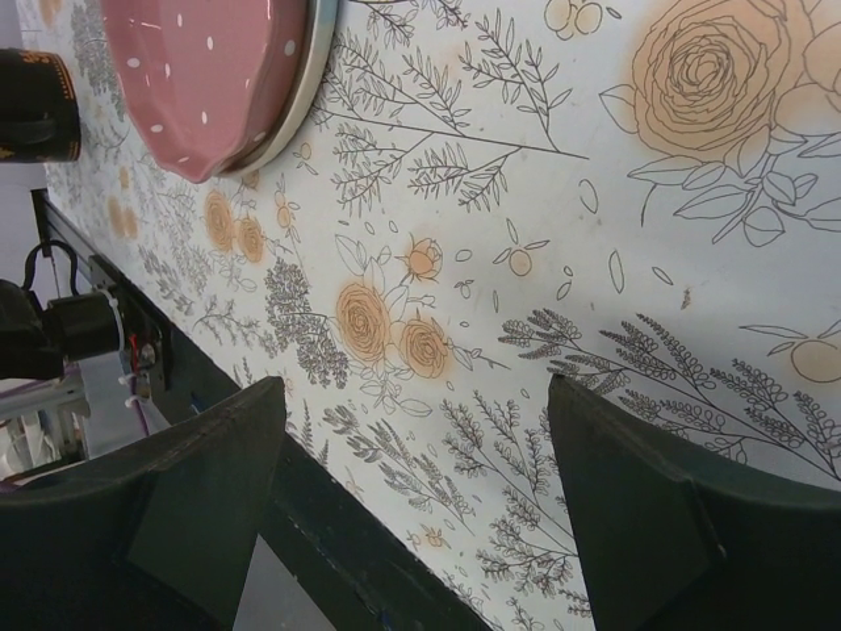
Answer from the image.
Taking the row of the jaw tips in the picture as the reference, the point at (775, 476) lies below it.
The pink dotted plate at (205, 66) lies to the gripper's left.
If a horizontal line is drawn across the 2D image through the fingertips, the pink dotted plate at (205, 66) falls above it.
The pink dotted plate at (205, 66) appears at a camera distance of 26.4 cm.
